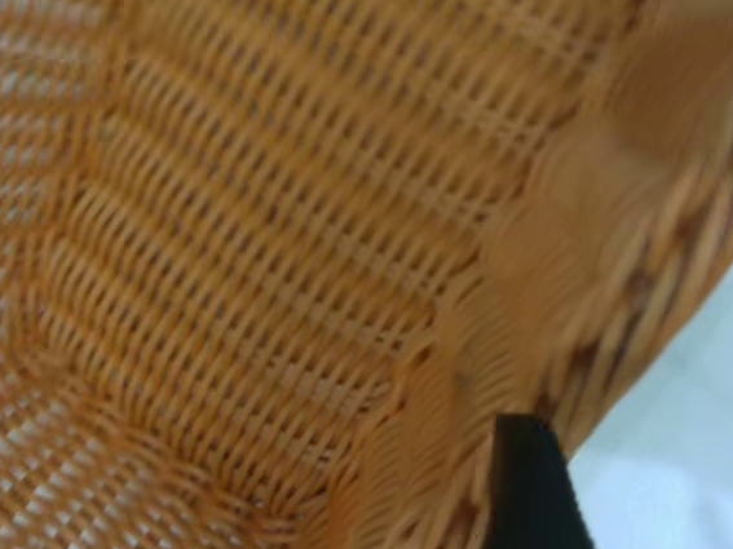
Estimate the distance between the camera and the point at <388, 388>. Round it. 0.24 metres.
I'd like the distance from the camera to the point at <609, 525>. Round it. 0.25 metres.
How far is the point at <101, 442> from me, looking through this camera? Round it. 0.27 metres.
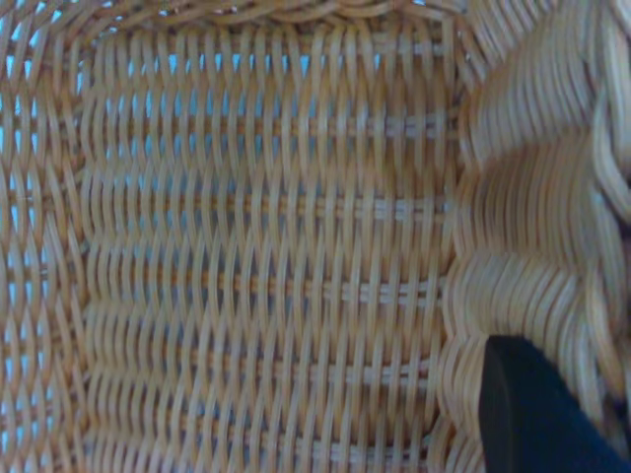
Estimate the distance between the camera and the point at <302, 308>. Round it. 0.20 metres.
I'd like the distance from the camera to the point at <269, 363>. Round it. 0.20 metres.
